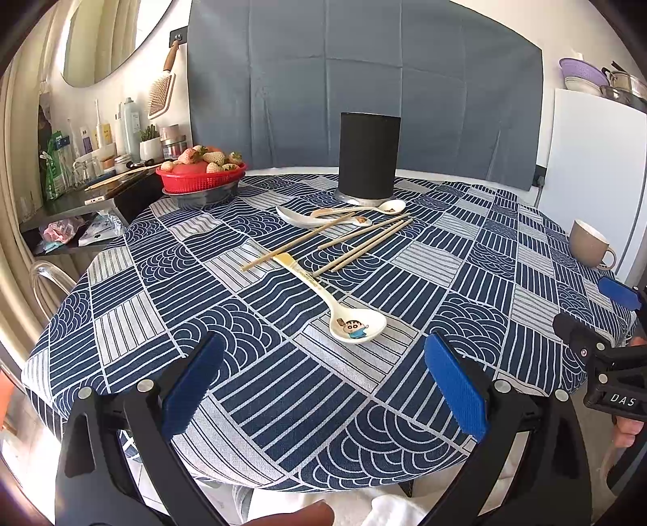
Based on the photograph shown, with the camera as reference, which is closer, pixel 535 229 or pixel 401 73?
pixel 535 229

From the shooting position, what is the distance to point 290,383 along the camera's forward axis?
150 mm

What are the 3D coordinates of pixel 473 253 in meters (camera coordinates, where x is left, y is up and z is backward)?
(-0.208, 0.014, -0.299)

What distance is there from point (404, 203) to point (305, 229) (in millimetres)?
170

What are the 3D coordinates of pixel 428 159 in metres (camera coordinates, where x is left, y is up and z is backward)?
(-0.312, 0.305, -0.640)

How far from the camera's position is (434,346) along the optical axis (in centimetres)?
9.9

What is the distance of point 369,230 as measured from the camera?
336 mm

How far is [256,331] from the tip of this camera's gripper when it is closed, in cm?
7.9

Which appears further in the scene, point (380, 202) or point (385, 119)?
point (380, 202)

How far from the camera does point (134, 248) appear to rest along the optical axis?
0.935 feet

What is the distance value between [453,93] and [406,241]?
1.873 feet

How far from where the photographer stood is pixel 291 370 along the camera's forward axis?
159mm

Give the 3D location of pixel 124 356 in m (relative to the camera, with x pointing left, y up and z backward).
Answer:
(0.164, -0.077, -0.148)

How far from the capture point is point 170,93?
0.41 meters

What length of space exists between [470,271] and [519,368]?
0.14 meters

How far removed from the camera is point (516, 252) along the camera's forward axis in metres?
0.31

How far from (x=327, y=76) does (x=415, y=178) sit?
1.186 ft

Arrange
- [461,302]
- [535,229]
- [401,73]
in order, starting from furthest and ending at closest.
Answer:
1. [401,73]
2. [535,229]
3. [461,302]

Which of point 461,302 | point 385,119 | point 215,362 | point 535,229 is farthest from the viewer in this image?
point 535,229

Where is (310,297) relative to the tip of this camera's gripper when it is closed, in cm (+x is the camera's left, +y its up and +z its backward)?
(1.0, 0.4, -9.2)

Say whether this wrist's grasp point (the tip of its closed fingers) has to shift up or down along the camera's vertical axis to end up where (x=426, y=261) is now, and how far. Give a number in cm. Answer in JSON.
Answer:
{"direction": "up", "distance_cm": 3.8}

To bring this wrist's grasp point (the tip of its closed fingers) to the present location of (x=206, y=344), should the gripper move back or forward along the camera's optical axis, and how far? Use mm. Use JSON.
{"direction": "back", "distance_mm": 39}

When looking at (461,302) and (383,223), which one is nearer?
(461,302)

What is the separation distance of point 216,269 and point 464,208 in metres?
0.47

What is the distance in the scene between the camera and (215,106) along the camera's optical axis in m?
0.53

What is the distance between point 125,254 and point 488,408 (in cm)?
39.7

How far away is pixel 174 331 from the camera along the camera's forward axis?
17.9cm
